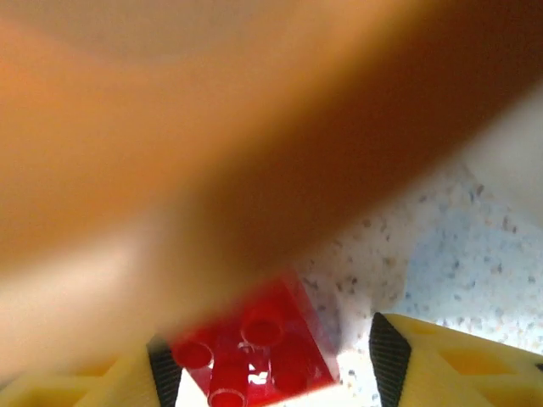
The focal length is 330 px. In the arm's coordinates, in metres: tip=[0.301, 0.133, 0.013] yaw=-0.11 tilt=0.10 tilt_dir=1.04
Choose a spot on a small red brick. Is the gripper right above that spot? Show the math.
Small red brick: at (254, 348)
Where the gripper would land: (277, 330)
Error right in the image ≈ -0.007 m
Error up in the image ≈ 0.002 m
Image right, in the arm's axes = (cos(yaw), sin(yaw)) = (cos(-0.11), sin(-0.11)) = (0.994, -0.110)
Image up, in the arm's axes = (-sin(yaw), cos(yaw)) = (0.110, 0.994)
Move = error right * image right + error up * image up = -0.007 * (0.994, -0.110) + 0.002 * (0.110, 0.994) = (-0.007, 0.003) m
New position = tip + move = (0.301, 0.133) + (-0.007, 0.003) = (0.294, 0.136) m
Distance to move = sqrt((-0.007)^2 + 0.003^2) = 0.008 m
Lined up (within 0.02 m)? 0.008 < 0.02, so yes
